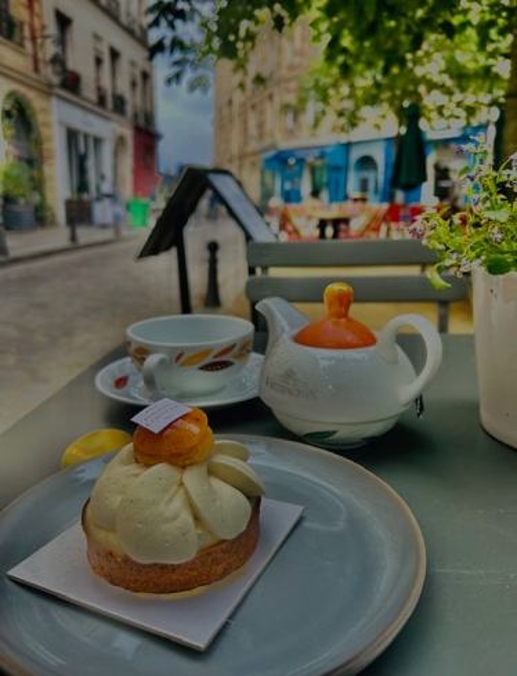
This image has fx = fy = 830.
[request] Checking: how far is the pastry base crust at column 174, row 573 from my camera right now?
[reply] About 42.9 centimetres
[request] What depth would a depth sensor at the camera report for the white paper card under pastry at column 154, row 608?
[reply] About 41.5 centimetres
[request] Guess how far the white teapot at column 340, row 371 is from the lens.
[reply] About 58.9 centimetres
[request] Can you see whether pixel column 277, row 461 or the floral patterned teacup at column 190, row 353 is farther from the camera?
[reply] The floral patterned teacup at column 190, row 353
